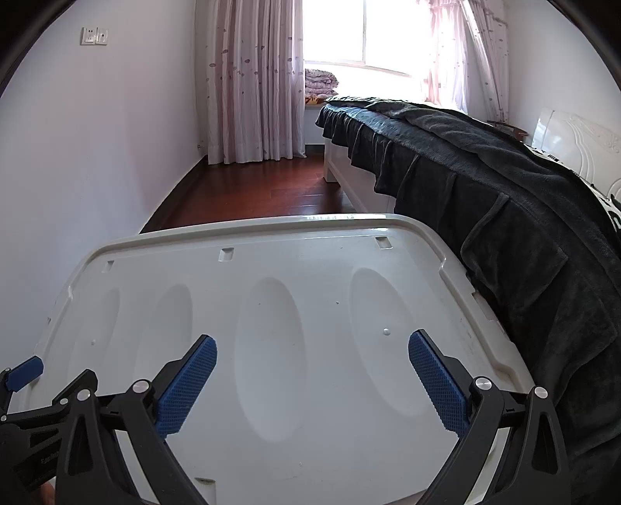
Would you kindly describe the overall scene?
The scene shows a bedroom with pale walls, a reddish-brown floor and a bright window framed by patterned curtains. A bed with a dark cover stands on the right, and a stack of folded fabric lies near the window. A large white panel with oval recesses fills the foreground, with black gripper jaws bearing blue pads in front of it.
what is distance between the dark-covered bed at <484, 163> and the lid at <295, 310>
around 353 millimetres
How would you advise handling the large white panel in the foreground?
Grip it firmly by its raised rim and keep it level while moving it, taking care not to knock it against the wall or the furniture.
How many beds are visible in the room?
One bed
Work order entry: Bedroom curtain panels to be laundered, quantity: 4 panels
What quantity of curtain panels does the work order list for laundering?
The work order lists 4 panels for laundering.
